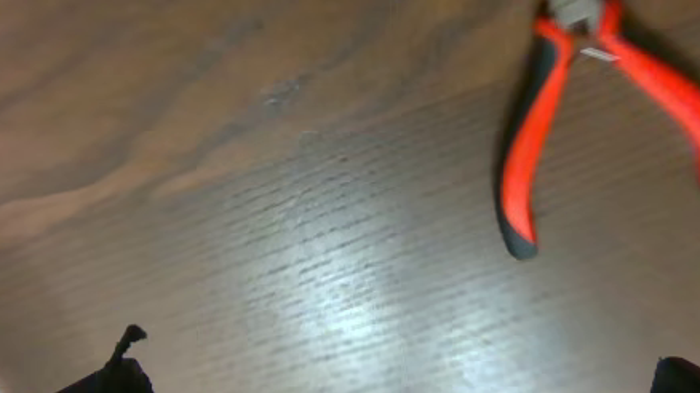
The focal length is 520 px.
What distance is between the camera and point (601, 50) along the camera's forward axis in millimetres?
157

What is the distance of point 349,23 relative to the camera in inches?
6.79

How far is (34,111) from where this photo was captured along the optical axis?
20.0 cm

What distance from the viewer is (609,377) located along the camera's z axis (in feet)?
0.683

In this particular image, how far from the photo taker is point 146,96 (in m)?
0.192

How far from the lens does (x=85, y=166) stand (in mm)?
206

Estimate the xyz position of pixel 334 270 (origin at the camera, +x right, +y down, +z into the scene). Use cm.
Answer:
(-0.5, 3.0, 20.7)

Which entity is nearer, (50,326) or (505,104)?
(505,104)

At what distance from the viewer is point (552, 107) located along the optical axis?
0.527 feet

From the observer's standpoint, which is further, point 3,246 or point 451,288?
point 3,246

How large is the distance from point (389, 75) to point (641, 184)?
0.098m

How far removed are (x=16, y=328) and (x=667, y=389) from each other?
256 mm

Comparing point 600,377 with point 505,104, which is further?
point 600,377

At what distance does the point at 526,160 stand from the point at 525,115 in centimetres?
1.5

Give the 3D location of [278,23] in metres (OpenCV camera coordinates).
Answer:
(-0.023, -0.057, 0.176)

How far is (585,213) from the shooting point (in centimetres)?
18.4

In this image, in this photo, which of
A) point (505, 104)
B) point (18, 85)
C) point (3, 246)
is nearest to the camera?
point (505, 104)

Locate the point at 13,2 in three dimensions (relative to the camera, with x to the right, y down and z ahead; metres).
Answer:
(-0.113, -0.065, 0.186)

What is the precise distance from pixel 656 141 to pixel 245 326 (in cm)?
17.6

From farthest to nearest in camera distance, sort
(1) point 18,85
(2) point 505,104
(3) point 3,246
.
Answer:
(3) point 3,246 → (1) point 18,85 → (2) point 505,104

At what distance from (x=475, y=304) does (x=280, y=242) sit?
81 mm

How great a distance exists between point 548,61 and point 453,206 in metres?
0.061

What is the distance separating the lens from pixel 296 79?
182mm
